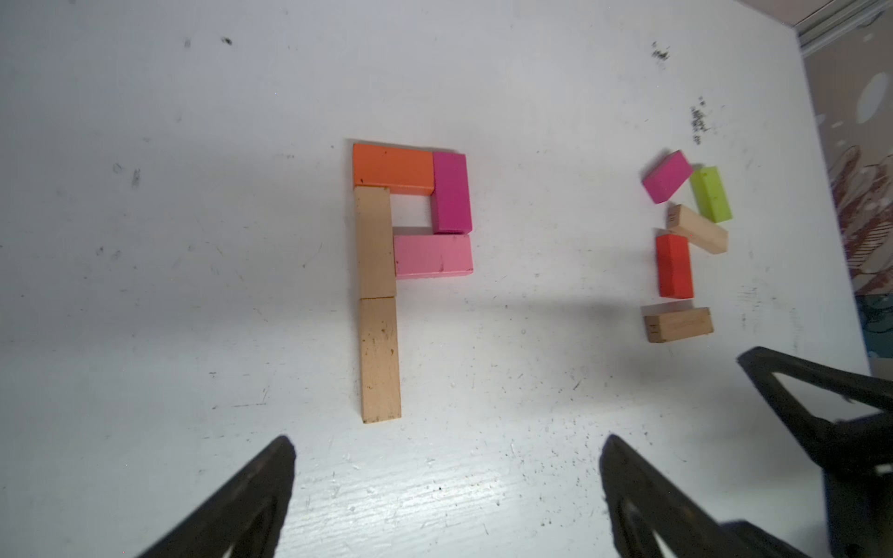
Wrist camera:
To fit around the pink block at pixel (432, 256), the fingers should spread 1.2 in.
A gripper closing on the magenta block at pixel (451, 193) needs an opening of about 1.2 in.
The orange block at pixel (393, 166) sits 9.1 in from the camera.
Physically, the magenta block at pixel (451, 193) is about 2.4 in in length.
The true length of the pink block at pixel (432, 256), not its pixel size, is 2.3 in.
